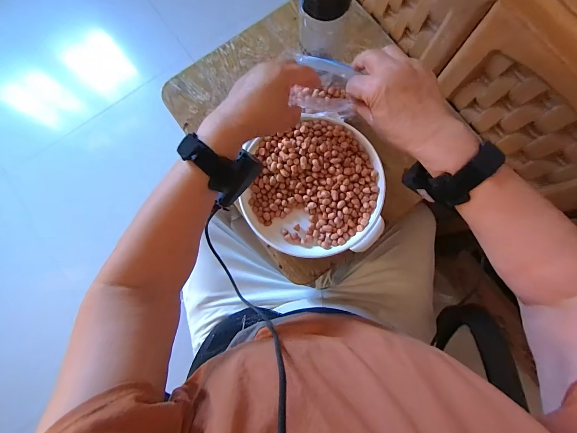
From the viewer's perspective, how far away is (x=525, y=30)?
32.9cm

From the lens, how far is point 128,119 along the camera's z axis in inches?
71.74

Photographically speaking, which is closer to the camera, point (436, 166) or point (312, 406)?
point (312, 406)

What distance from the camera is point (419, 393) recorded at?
0.723 feet

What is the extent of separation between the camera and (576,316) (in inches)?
9.02

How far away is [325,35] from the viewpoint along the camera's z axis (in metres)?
0.387

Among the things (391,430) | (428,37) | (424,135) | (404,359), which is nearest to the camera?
(391,430)

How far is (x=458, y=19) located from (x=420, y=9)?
2.87 inches

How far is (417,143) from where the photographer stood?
0.929 ft

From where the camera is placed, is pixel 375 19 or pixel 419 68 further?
pixel 375 19

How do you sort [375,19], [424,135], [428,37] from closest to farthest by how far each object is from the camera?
[424,135] < [428,37] < [375,19]

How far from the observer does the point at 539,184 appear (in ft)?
1.462

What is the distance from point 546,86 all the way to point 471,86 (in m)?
0.104

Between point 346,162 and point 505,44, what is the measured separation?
0.802 feet

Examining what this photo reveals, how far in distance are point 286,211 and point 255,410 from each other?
286 mm

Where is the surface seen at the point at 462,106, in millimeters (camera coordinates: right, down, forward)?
(296, -187, 477)

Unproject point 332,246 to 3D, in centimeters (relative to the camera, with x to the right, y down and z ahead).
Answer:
(6.9, 4.6, 43.7)

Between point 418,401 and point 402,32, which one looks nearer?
point 418,401

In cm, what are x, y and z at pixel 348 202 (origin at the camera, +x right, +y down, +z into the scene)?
(9.4, -2.2, 44.1)

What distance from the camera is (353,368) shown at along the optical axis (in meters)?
0.248

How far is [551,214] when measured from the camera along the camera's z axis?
0.245 meters

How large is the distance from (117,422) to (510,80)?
0.561 m

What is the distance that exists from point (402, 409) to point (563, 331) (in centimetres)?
15.4
